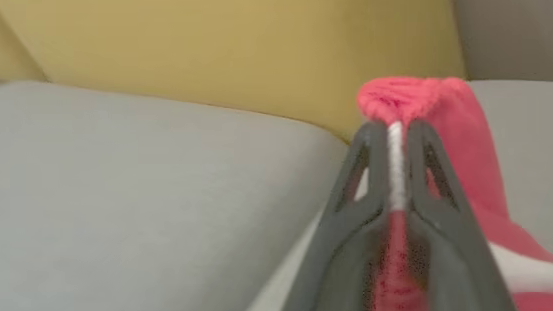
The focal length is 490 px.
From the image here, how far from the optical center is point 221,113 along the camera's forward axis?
2.834ft

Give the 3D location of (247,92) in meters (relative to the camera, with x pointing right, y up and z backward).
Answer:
(-0.048, 0.111, -0.878)

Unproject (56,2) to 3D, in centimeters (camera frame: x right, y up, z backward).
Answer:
(-47.4, 33.9, -116.5)

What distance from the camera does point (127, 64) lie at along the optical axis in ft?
3.668

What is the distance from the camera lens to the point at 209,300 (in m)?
0.587

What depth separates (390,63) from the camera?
716mm

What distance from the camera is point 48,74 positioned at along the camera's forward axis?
4.898 feet

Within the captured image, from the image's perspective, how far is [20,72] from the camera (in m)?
1.572

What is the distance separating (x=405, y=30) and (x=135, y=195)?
452mm

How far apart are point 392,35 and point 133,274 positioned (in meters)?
0.458

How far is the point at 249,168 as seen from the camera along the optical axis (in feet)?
2.304

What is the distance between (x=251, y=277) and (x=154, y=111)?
1.471ft

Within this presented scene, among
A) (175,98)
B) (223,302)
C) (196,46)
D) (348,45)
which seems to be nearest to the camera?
(223,302)

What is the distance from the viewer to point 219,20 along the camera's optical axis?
31.55 inches

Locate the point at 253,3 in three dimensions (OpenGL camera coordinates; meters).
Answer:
(-0.034, 0.222, -0.722)

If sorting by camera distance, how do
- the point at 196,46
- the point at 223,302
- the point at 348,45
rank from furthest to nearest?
the point at 196,46 > the point at 348,45 > the point at 223,302

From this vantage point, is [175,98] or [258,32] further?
[175,98]

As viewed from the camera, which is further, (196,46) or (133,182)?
(196,46)

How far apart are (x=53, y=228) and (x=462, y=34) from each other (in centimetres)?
73.0

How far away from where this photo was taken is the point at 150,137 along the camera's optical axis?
2.817 feet

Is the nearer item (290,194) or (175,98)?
(290,194)

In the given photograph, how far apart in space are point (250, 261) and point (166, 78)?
53.9cm

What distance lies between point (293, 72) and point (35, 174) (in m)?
0.446
